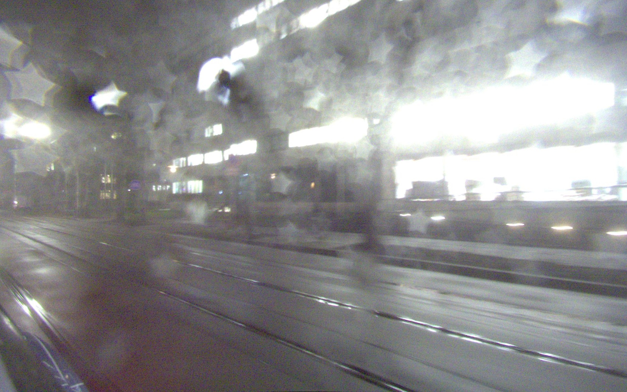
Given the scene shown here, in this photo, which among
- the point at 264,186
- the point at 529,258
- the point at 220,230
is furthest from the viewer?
the point at 264,186

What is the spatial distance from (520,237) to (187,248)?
441 inches

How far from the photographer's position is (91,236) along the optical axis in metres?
14.0

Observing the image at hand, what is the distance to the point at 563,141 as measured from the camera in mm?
16403

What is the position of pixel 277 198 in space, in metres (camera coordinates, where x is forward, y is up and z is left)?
(28.34, -0.27, 2.70)

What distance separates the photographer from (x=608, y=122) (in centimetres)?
1536

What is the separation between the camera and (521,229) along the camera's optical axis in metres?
11.7

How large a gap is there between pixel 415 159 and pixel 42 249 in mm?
19581

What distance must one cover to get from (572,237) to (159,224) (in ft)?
71.1

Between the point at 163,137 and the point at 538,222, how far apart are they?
25.9 metres

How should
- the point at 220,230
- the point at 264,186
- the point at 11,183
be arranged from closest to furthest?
the point at 220,230 → the point at 264,186 → the point at 11,183

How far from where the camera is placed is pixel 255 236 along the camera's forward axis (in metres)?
13.7

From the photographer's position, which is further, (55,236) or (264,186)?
(264,186)

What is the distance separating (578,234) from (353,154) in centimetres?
1388

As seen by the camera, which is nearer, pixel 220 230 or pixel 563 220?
pixel 563 220

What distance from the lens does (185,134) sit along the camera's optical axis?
42.1 m

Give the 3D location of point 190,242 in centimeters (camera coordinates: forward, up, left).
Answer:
(1233, -175, 446)

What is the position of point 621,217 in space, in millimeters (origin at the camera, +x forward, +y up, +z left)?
(12012, -789, -11524)

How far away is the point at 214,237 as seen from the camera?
1417cm

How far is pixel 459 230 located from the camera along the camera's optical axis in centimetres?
1255

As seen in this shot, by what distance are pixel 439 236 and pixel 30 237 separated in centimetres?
1679

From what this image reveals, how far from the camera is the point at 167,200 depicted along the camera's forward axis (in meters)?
49.8
